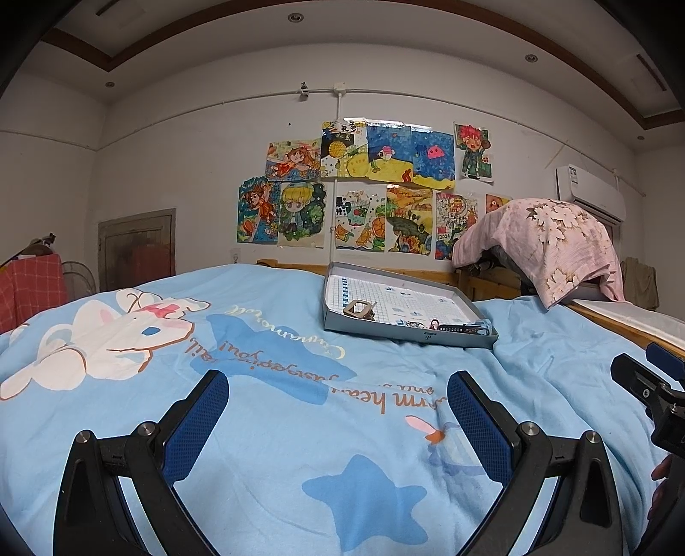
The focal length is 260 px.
distance camera to the spot at x=324, y=467 = 16.4 cm.
the spot at x=228, y=407 distance from viewpoint = 20.1 cm.
d(the spot at x=397, y=248, the spot at x=469, y=260) = 38.5 cm.
the spot at x=369, y=121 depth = 119.2 cm.
the spot at x=285, y=384 z distance from camera = 24.5 cm.
closer to viewer the spot at x=469, y=260 vs the spot at x=397, y=248 = The spot at x=469, y=260.
depth to the spot at x=355, y=346 = 39.6 cm.
